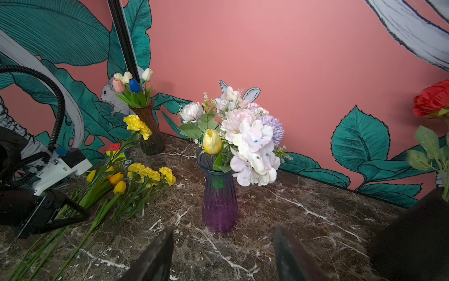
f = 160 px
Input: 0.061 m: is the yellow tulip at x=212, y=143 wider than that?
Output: No.
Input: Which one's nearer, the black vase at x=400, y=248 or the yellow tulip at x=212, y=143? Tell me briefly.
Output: The yellow tulip, it seems.
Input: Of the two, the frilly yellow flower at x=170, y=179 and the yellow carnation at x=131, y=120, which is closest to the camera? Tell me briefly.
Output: Should be the yellow carnation.
